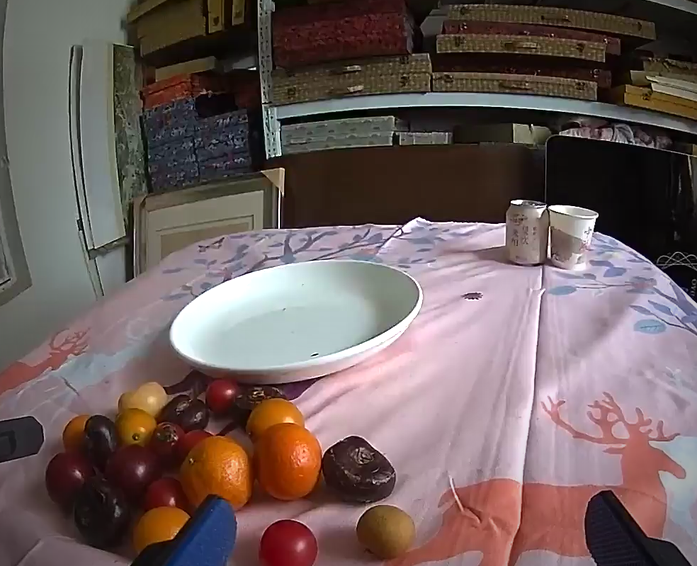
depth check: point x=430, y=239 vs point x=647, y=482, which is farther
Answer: point x=430, y=239
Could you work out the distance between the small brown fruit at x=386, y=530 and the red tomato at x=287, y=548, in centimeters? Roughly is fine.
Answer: 5 centimetres
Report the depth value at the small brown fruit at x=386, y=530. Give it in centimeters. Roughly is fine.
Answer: 18 centimetres
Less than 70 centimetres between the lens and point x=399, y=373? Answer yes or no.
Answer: yes
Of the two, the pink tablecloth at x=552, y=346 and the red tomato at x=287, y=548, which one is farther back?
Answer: the pink tablecloth
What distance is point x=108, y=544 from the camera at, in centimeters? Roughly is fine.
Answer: 20 centimetres
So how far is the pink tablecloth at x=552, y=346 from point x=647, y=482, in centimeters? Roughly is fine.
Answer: 18 centimetres
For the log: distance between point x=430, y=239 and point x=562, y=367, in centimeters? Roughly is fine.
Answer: 44 centimetres
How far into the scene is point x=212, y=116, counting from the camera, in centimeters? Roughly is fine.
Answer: 162 centimetres
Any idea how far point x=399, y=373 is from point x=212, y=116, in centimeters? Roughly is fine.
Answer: 159 centimetres
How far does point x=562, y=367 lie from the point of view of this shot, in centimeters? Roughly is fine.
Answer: 33 centimetres
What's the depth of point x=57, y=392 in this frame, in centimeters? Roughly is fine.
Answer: 39 centimetres
